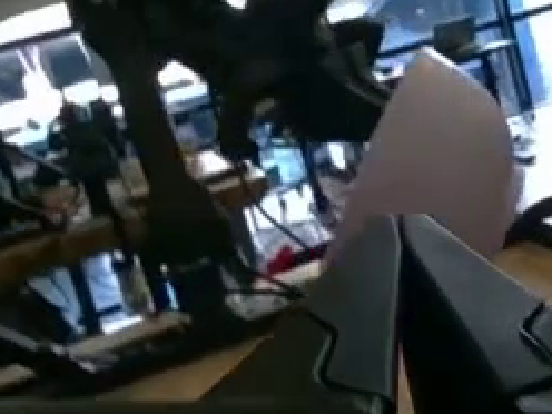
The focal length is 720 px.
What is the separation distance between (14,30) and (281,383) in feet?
15.762

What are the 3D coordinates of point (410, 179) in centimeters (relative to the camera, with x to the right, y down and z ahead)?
(6.5, -1.3, 34.6)

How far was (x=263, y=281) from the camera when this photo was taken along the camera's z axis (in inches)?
32.62

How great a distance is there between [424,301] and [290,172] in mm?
4283

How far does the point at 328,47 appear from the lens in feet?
1.515

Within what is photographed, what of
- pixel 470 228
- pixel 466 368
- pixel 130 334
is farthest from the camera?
pixel 130 334

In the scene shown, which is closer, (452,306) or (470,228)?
(452,306)

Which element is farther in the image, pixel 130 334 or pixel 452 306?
pixel 130 334

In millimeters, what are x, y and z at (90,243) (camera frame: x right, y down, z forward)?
(-431, 82, 1770)

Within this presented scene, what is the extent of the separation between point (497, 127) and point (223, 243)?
444mm

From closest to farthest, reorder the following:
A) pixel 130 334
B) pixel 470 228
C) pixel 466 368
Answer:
pixel 466 368
pixel 470 228
pixel 130 334

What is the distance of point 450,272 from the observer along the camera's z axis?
87 millimetres

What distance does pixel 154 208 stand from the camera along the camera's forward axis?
741mm

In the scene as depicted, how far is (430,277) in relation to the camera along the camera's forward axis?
0.290 ft

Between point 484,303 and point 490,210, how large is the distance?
0.293 m

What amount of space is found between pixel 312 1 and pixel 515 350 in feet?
1.322

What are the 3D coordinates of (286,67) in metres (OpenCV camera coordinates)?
(0.007, -0.086, 0.447)

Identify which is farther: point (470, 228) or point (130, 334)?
point (130, 334)

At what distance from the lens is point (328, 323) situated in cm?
7.3

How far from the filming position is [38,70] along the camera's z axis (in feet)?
14.010

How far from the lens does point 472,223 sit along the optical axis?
1.161ft

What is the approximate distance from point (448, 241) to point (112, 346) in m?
0.767

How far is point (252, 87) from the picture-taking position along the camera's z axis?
0.418 meters
